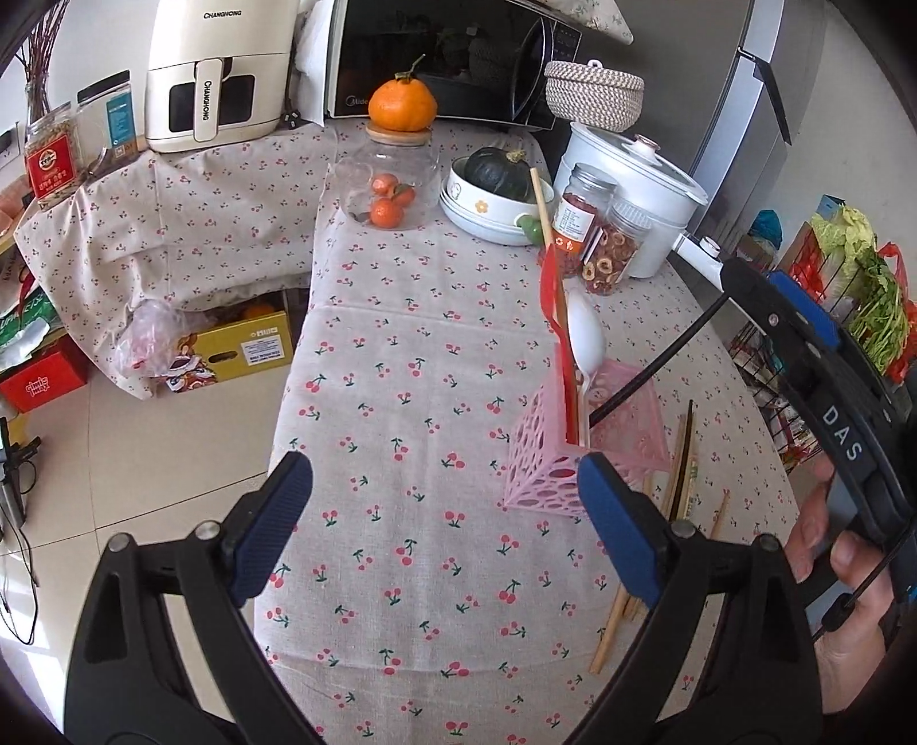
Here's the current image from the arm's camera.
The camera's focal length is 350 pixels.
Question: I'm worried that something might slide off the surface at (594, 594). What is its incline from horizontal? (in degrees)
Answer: 0°.

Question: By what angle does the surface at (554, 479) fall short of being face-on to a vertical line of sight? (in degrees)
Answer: 89°.

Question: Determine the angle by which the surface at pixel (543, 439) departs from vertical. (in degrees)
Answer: 6°.

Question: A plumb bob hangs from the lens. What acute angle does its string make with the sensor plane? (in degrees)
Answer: 51°.

